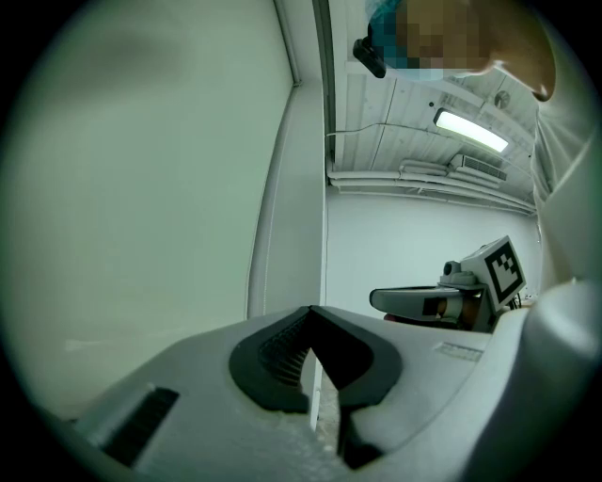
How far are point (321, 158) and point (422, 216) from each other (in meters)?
2.19

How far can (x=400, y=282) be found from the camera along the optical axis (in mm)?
1631

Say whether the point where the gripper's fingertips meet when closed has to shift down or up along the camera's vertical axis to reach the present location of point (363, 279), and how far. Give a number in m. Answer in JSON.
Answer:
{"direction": "down", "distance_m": 0.456}

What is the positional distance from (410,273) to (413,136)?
5.809 feet

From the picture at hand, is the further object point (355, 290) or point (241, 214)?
point (355, 290)

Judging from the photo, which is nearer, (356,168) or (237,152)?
(237,152)

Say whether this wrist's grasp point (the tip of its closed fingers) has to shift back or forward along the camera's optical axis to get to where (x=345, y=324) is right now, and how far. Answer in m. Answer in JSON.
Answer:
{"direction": "back", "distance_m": 0.035}

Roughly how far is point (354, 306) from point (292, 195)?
1.68m

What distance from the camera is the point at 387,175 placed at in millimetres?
1558

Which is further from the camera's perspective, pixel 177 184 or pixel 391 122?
pixel 391 122

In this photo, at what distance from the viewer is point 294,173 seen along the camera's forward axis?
19.63 inches

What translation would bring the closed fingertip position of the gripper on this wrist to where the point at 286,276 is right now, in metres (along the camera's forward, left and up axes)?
(0.298, 0.060, -0.053)

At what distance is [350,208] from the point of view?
6.561ft

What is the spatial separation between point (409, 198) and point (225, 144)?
2.52 metres

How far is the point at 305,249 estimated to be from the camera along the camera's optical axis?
41.8 centimetres

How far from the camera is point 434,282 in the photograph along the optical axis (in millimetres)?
1515

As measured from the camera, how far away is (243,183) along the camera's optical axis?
358 mm

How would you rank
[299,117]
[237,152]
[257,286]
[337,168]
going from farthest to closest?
[337,168] > [299,117] > [257,286] > [237,152]

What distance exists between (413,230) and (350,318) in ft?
7.61

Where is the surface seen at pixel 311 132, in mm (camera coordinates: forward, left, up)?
(548, -34, 485)

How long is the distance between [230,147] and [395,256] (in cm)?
208.3

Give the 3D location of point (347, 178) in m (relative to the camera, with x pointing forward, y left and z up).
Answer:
(1.729, -0.567, 0.809)

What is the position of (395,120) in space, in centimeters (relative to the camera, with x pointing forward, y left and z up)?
(113.1, -101.2, 132.3)

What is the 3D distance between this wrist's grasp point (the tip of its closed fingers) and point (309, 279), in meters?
0.29

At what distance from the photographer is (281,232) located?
446 mm

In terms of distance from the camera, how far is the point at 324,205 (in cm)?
45.1

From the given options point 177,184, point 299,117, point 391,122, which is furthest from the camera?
point 391,122
